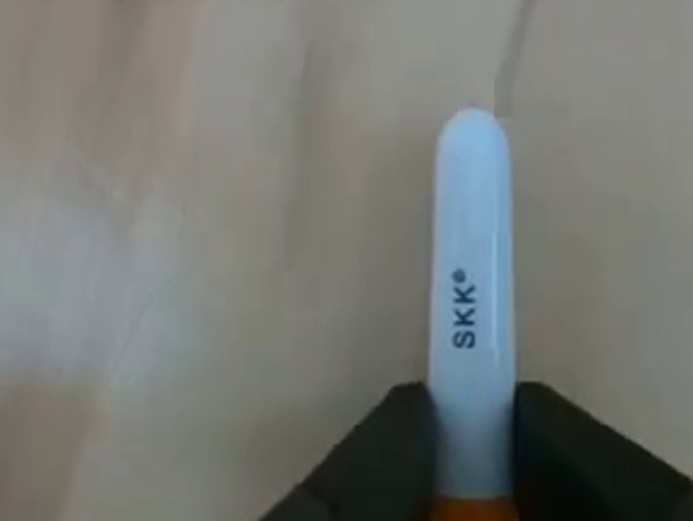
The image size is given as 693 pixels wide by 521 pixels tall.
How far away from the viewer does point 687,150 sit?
10.3 cm

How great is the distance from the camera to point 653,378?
101mm

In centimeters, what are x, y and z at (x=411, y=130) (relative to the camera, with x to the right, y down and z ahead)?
(0.9, -1.7, 10.2)

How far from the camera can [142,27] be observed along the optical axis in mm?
101

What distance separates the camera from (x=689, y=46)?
0.340 ft

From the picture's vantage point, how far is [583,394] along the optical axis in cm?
10.1

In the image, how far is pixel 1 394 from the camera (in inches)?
3.89

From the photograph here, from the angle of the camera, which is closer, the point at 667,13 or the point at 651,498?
the point at 651,498

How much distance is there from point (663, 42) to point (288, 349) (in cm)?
6.5

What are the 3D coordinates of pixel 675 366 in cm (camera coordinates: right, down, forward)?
(4.5, 1.4, 10.2)

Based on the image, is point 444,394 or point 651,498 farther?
point 444,394

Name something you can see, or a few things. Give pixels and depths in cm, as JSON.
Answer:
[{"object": "marker", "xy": [468, 332], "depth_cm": 9.3}]

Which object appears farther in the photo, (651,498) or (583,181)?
(583,181)

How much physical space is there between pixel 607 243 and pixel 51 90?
0.074m

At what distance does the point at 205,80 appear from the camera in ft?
0.332

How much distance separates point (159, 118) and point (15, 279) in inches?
1.06

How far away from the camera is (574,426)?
3.44 inches
